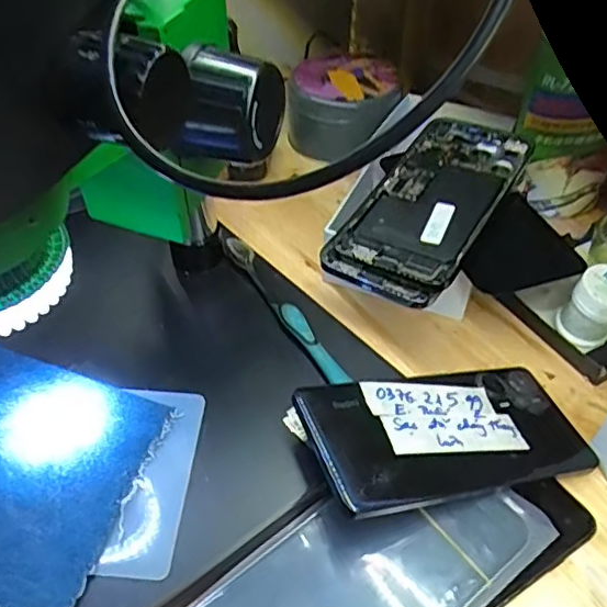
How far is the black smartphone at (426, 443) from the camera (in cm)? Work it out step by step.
Edges: (316, 457), (574, 428)
True size across the line of sight ≈ 13.6 cm
Size in pixels = √((574 − 316)² + (457 − 428)²) = 260 px
Focal length ≈ 620 px
Depth = focal length × true size ÷ size in pixels = 620 × 13.6 ÷ 260 = 32.4 cm
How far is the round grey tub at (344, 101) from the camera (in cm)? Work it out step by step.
Edges: (286, 96), (402, 96)
True size across the line of sight ≈ 10.1 cm
Size in pixels = 402 − 286 = 116 px
Depth = focal length × true size ÷ size in pixels = 620 × 10.1 ÷ 116 = 54.0 cm
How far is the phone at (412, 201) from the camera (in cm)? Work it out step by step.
Edges: (503, 130), (366, 292)
True size across the line of sight ≈ 14.0 cm
Size in pixels = √((503 − 366)² + (292 − 130)²) = 212 px
Depth = focal length × true size ÷ size in pixels = 620 × 14.0 ÷ 212 = 40.9 cm
